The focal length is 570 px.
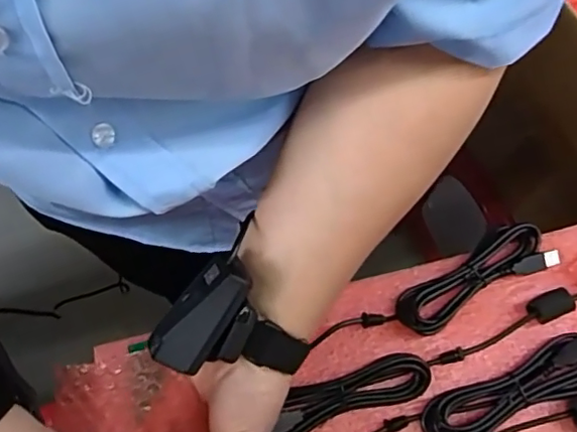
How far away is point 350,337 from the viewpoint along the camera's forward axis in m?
0.475

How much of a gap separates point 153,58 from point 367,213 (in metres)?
0.166

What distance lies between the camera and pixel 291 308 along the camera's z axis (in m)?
0.337

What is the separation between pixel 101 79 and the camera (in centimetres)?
19.1

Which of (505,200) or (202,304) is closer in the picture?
(202,304)

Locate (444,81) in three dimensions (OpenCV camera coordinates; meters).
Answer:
(0.079, -0.068, 0.289)

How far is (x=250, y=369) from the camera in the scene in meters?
0.346

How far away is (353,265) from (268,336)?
6.8 centimetres

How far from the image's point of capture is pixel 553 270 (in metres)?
0.490

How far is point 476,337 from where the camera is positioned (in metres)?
0.469

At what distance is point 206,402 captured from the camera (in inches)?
14.60

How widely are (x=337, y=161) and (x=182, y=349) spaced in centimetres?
14.0

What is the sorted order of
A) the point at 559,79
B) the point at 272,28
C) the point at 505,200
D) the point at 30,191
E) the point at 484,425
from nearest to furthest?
1. the point at 272,28
2. the point at 30,191
3. the point at 484,425
4. the point at 559,79
5. the point at 505,200

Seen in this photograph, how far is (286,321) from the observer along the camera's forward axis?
342 mm

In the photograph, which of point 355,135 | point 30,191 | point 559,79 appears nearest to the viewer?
point 30,191

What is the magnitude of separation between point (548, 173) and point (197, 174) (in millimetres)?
548

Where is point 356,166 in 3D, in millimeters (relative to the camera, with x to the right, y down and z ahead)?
(37, -26, 307)

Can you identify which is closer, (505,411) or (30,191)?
(30,191)

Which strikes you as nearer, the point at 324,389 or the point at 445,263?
the point at 324,389

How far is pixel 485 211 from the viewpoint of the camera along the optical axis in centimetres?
90.2

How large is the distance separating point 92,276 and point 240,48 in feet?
3.375

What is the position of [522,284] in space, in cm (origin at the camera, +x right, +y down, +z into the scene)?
(20.3, 6.0, 49.2)

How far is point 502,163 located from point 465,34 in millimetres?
595
